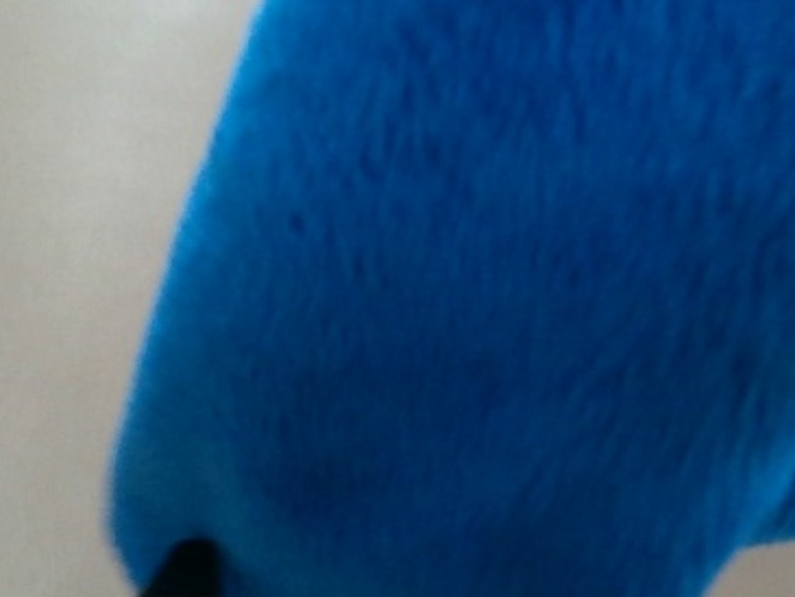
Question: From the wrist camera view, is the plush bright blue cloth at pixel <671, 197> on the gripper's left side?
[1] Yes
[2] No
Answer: [2] No

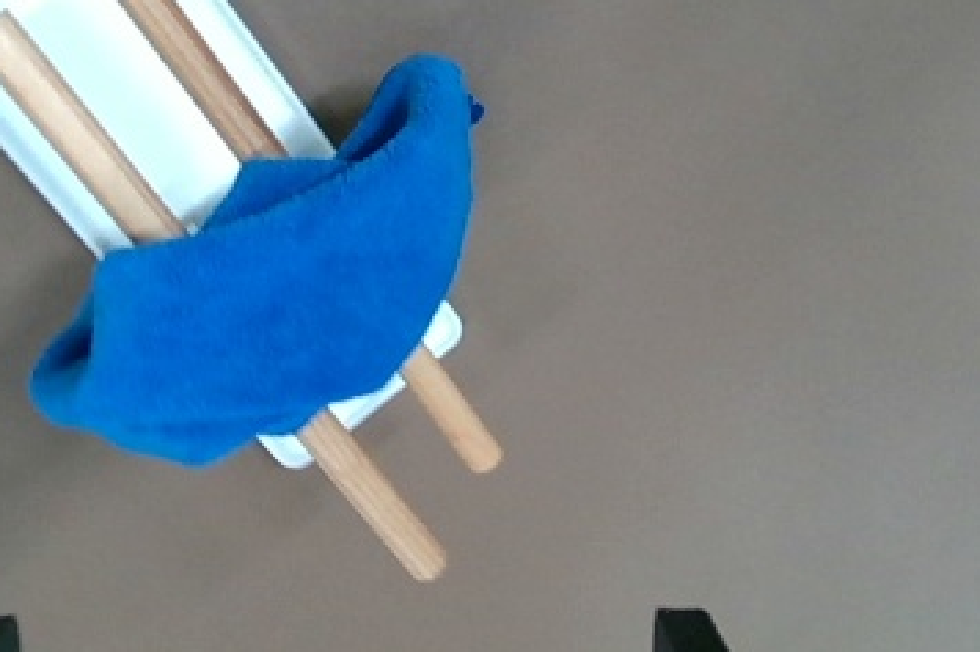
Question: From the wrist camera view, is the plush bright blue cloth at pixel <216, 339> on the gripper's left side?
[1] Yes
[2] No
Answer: [1] Yes

